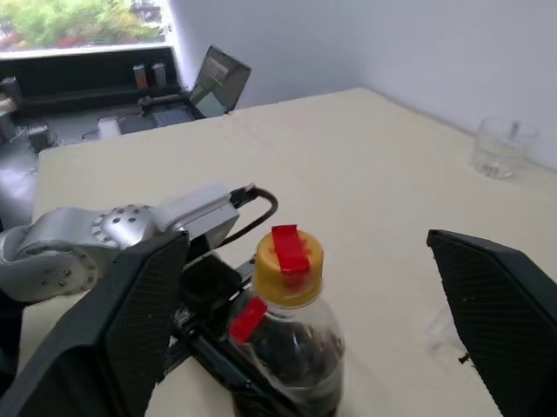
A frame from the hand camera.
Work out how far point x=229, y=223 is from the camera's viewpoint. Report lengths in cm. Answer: Somewhere near 22.2 cm.
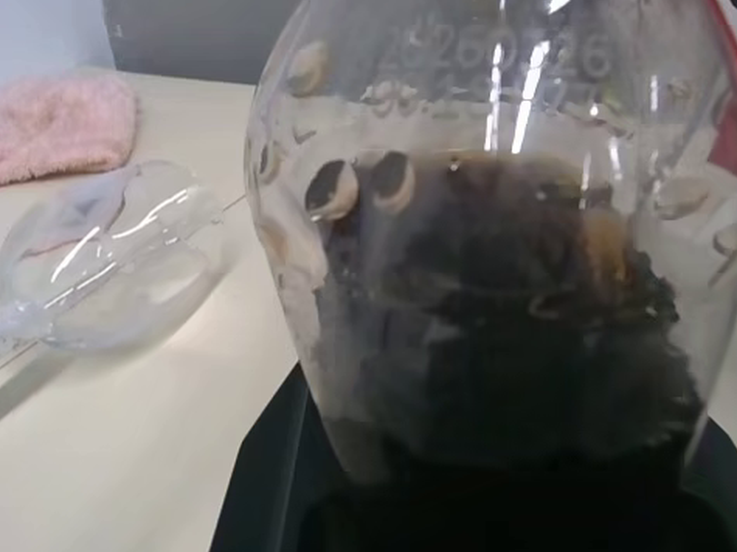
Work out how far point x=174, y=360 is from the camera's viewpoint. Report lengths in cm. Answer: Somewhere near 28.1 cm.
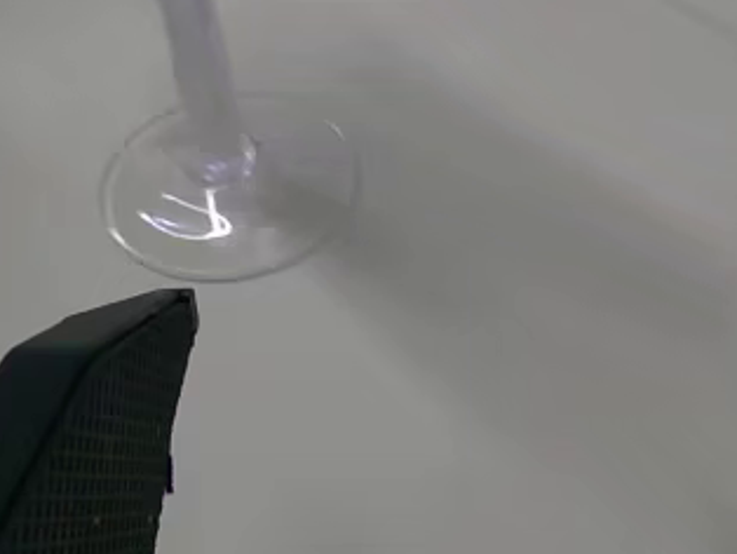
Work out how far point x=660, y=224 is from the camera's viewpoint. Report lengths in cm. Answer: Somewhere near 24.8 cm.
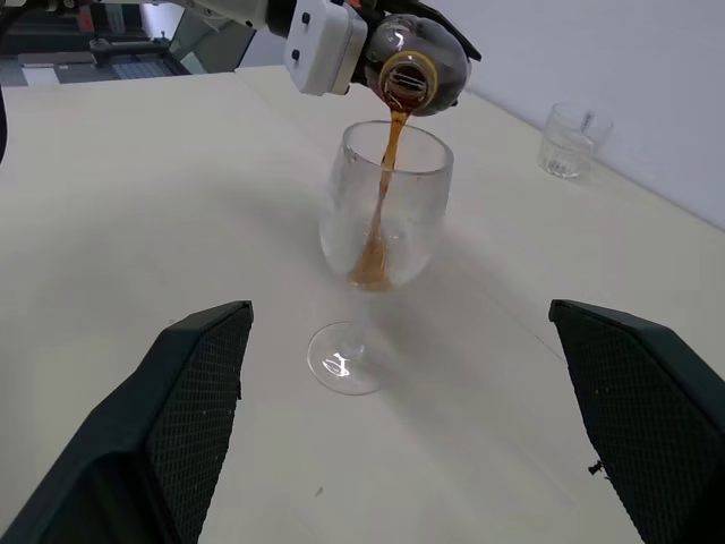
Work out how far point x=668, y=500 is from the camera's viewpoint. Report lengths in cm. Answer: Somewhere near 6.6 cm.
